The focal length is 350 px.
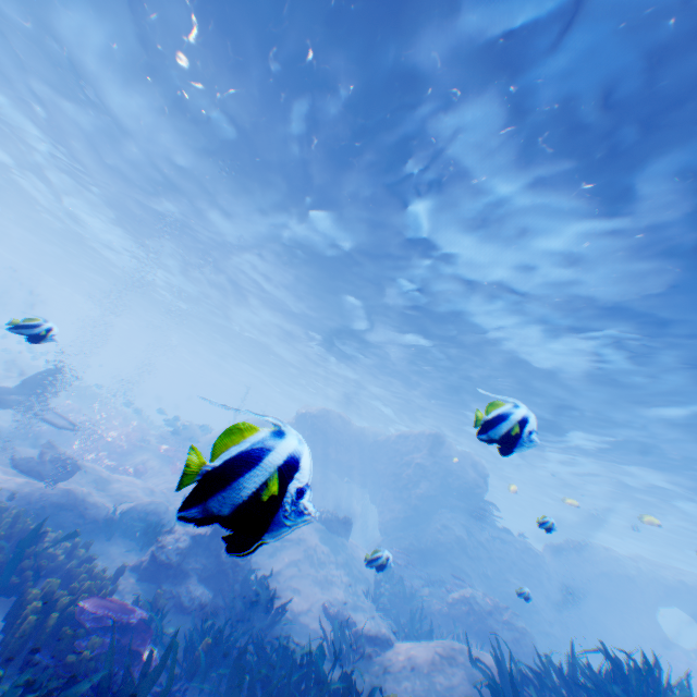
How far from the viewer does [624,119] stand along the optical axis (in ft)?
24.2

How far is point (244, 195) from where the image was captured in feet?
48.6

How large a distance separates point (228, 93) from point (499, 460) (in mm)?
34504

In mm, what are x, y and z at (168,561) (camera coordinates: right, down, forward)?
(-4117, 4864, 7961)

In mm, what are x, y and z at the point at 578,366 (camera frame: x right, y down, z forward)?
(10214, 797, 15453)

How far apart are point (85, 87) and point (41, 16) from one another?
212cm

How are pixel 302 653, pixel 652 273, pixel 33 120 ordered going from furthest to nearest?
pixel 33 120, pixel 652 273, pixel 302 653

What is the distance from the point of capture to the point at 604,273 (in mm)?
10812

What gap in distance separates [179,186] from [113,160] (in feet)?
11.9

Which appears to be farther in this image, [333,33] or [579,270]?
[579,270]

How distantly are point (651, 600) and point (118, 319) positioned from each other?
6632cm

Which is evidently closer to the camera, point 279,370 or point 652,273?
point 652,273

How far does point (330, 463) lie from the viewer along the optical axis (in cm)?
2570

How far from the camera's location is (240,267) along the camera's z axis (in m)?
20.9

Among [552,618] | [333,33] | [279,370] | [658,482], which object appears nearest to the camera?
[333,33]

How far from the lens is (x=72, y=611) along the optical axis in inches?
208

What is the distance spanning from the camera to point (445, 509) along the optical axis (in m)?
21.1

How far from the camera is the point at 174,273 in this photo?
26.4m

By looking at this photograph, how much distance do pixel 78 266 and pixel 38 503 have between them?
36.3 m

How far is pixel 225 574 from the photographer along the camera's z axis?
922 cm

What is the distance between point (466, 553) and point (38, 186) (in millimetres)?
34762

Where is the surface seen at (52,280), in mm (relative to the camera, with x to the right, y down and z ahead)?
(-40911, -9418, 48219)

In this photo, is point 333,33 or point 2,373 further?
point 2,373
